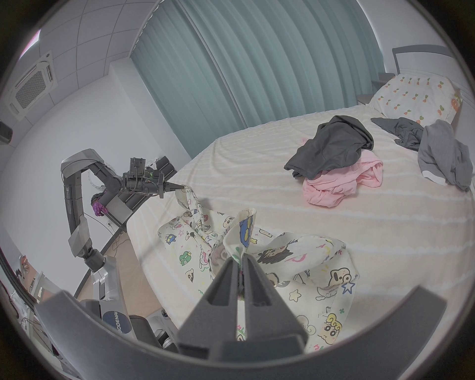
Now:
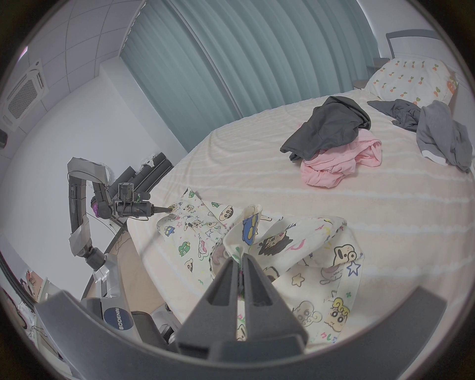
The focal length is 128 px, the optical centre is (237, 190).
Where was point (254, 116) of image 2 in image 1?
[258, 127]
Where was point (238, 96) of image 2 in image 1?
[244, 105]
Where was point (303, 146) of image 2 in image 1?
[307, 165]
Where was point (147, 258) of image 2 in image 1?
[147, 264]
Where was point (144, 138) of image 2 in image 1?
[149, 141]
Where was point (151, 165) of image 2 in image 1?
[154, 168]
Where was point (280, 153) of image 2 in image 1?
[283, 169]
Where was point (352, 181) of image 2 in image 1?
[352, 201]
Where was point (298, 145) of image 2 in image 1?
[302, 164]
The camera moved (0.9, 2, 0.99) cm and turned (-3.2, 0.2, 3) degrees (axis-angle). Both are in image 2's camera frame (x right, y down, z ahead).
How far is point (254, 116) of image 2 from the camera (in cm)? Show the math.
In image 1: (258, 127)
Lens distortion: too large to triangulate
Depth: about 111.6 cm
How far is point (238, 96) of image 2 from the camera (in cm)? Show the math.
In image 1: (244, 105)
Lens distortion: too large to triangulate
Depth: about 134.1 cm
